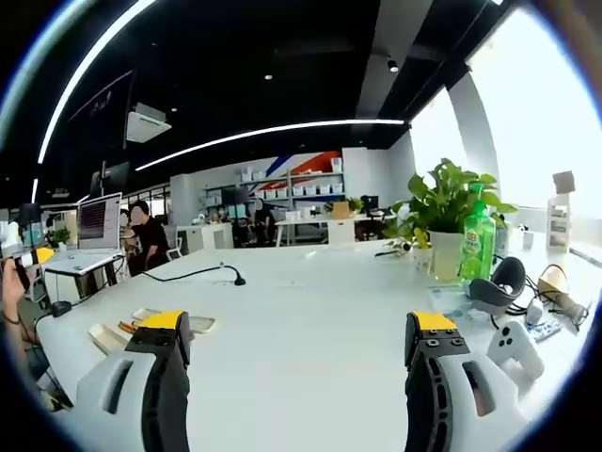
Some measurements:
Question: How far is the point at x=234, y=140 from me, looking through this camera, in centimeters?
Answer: Somewhere near 447.9 centimeters.

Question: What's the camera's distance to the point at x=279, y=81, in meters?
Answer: The camera is 2.404 meters from the point at x=279, y=81.

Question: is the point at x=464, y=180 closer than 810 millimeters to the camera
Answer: yep

